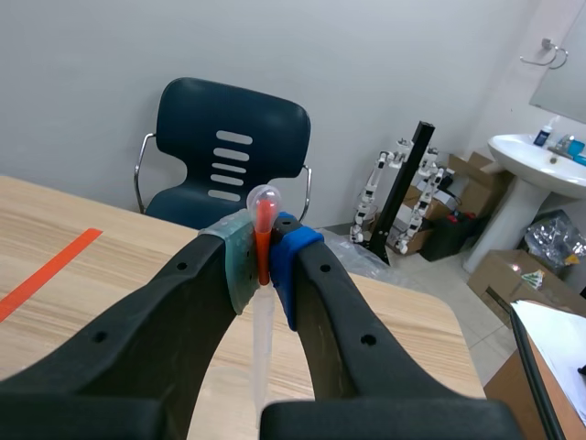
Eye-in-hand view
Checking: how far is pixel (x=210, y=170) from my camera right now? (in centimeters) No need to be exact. About 116 centimeters from the camera.
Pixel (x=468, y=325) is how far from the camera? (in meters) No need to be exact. It's roughly 1.70 meters from the lens.
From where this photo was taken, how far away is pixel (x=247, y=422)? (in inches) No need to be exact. 13 inches, roughly.
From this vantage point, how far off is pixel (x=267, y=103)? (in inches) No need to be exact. That's 42 inches.
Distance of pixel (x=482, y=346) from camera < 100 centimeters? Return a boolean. False
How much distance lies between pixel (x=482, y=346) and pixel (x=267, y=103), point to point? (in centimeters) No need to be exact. Just about 142 centimeters.
